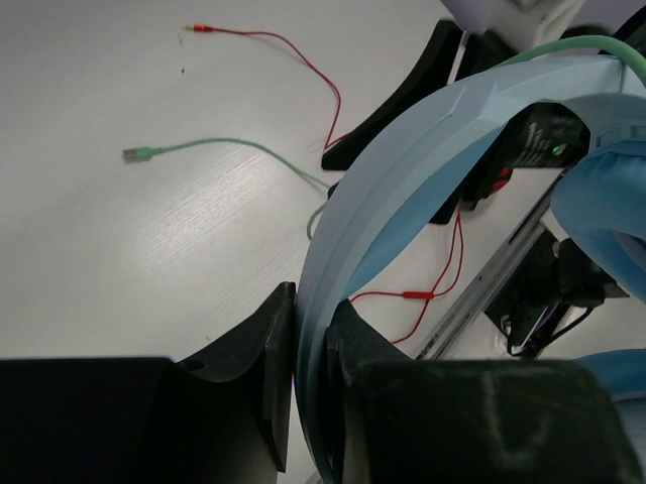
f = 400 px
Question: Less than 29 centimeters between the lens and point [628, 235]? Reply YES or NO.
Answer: YES

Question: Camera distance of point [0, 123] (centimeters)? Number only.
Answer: 41.1

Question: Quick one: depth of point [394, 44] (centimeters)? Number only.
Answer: 62.7

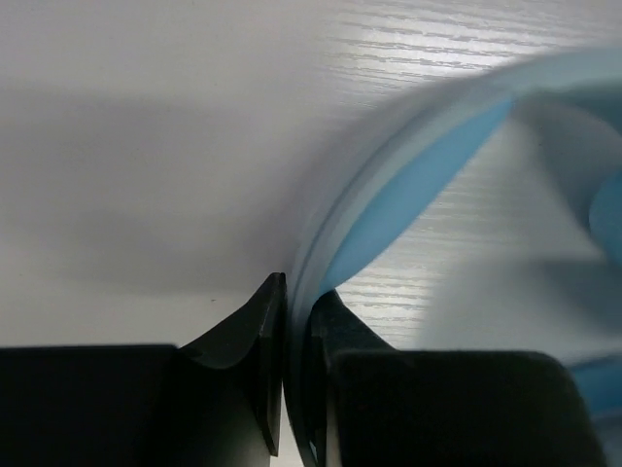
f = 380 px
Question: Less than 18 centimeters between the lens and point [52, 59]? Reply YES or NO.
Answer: YES

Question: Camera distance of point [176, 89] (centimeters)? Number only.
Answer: 12.7

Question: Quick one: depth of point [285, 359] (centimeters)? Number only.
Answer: 10.8

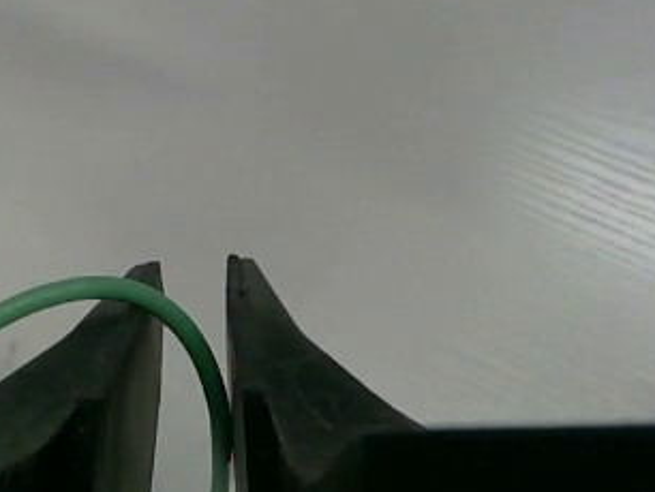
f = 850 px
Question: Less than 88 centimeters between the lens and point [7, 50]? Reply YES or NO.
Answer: YES

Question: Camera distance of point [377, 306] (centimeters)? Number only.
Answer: 35.0

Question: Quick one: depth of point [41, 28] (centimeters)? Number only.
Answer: 39.5

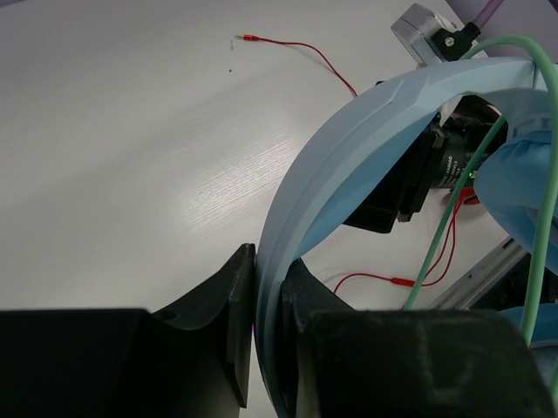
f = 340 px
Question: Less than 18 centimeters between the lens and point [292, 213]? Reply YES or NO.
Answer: YES

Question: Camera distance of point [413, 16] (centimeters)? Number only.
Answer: 23.8

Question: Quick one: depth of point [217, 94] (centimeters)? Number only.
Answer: 51.4

